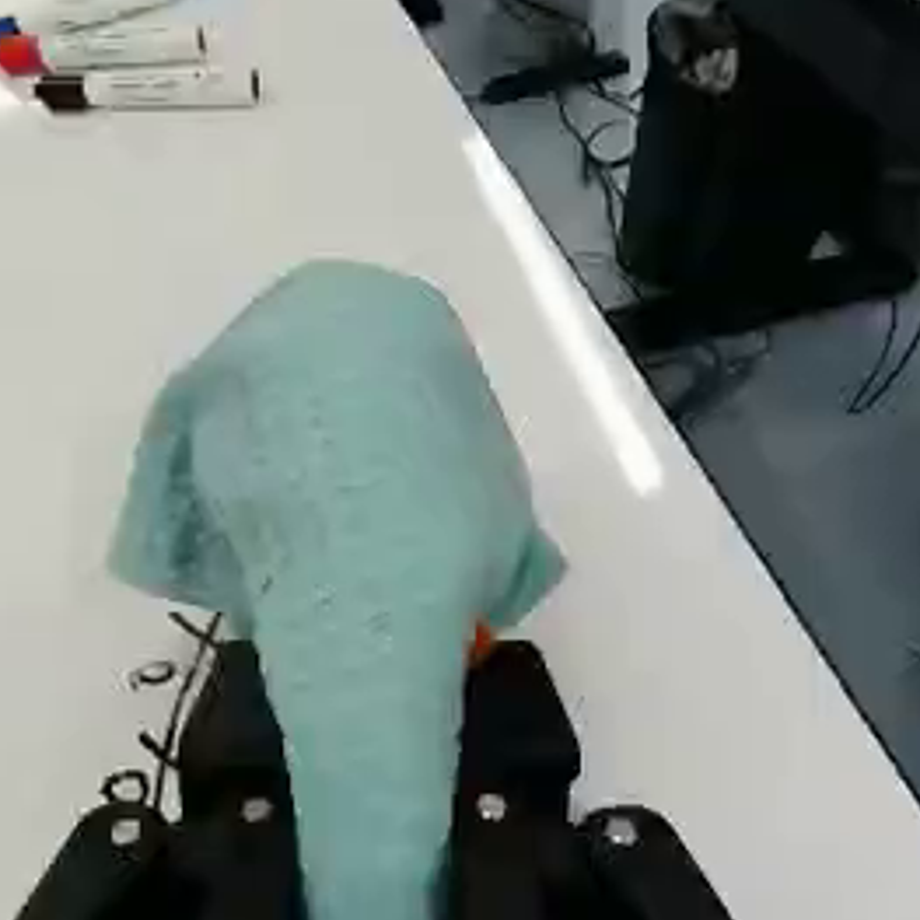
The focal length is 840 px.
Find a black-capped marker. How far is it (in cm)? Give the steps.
Location: (190, 85)
Endpoints: (36, 91), (260, 86)
Size in the image = sqrt((260 - 36)^2 + (91 - 86)^2) = 224 px
Actual size: about 12.0 cm
Distance from the camera = focal length * actual size / size in the image = 840 * 12.0 / 224 = 45.0 cm
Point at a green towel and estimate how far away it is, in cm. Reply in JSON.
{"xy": [330, 494], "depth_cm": 14.7}
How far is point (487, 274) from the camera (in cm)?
36.0
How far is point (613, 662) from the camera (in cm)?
25.6
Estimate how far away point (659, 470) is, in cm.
29.8
